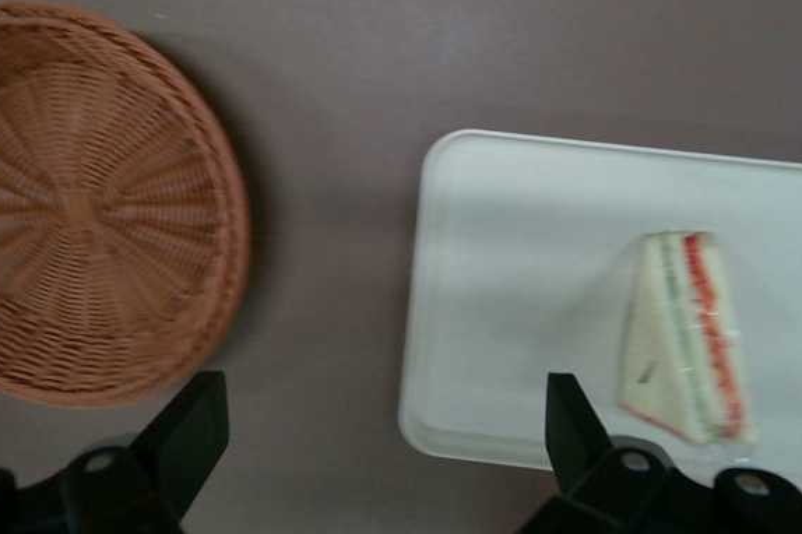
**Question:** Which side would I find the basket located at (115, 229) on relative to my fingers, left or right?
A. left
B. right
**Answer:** A

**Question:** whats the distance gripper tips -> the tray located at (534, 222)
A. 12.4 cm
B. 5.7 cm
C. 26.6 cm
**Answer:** C

